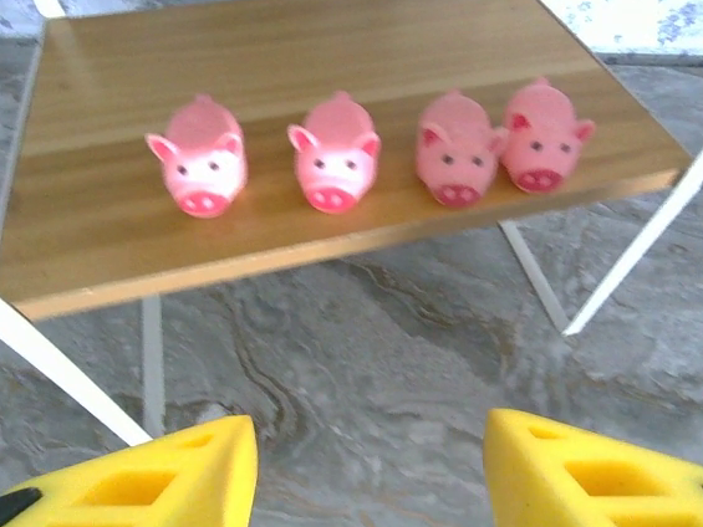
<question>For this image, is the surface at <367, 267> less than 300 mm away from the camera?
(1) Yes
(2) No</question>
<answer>2</answer>
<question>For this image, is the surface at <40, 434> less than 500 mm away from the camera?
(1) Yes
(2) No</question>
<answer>1</answer>
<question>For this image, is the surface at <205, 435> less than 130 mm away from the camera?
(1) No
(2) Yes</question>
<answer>2</answer>
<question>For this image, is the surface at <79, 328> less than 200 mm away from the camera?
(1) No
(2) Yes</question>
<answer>1</answer>
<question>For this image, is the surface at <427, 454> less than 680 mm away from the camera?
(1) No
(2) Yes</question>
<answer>2</answer>
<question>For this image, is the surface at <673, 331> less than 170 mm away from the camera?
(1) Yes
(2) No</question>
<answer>2</answer>
